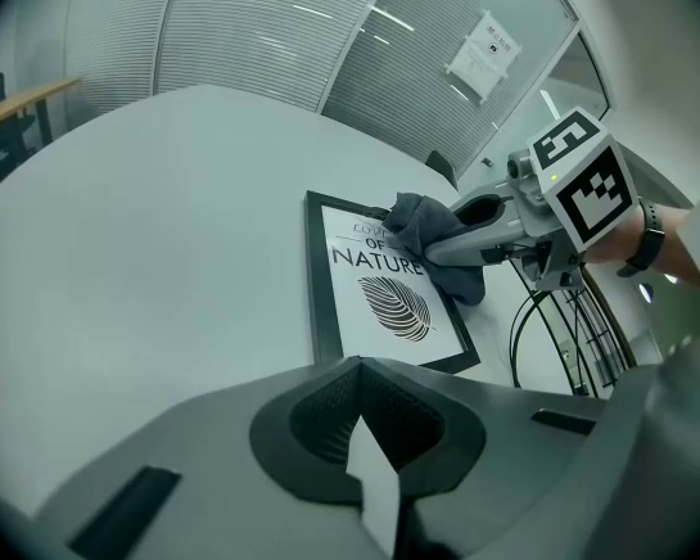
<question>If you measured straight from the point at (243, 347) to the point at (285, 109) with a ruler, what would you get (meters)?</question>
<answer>0.618 m.</answer>
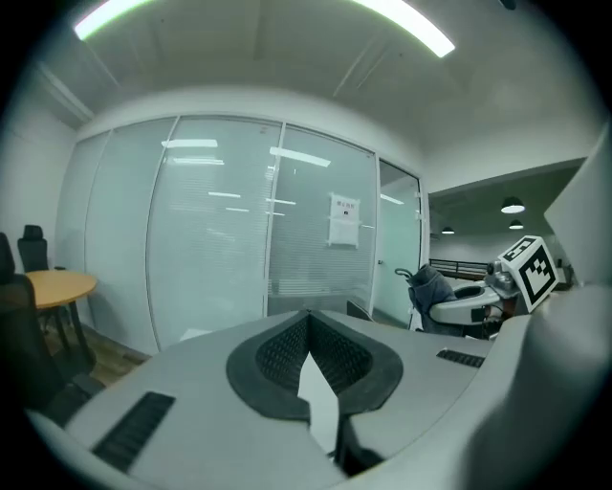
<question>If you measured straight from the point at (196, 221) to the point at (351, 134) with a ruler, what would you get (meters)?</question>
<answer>1.922 m.</answer>
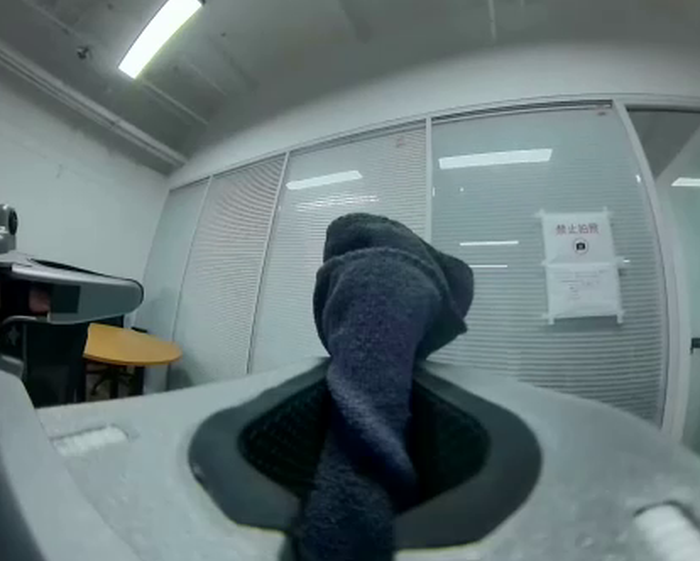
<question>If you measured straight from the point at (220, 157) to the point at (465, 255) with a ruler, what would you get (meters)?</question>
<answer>2.751 m.</answer>
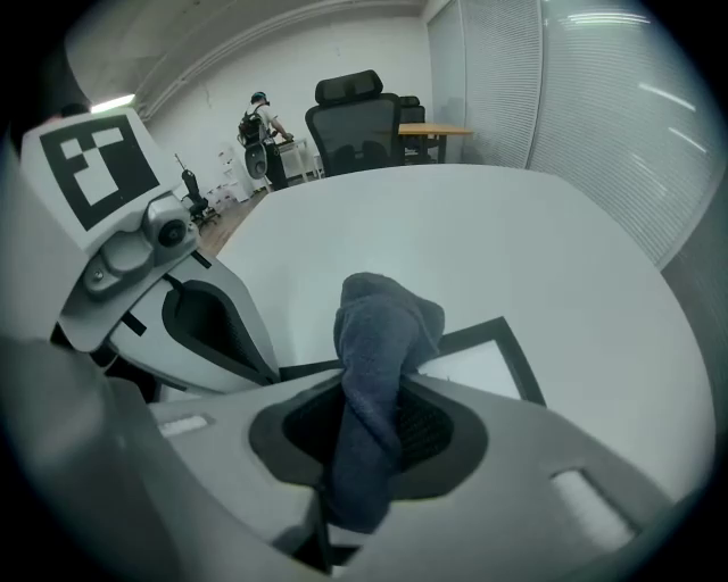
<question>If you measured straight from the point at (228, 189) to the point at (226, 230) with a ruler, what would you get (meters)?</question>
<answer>1.336 m.</answer>
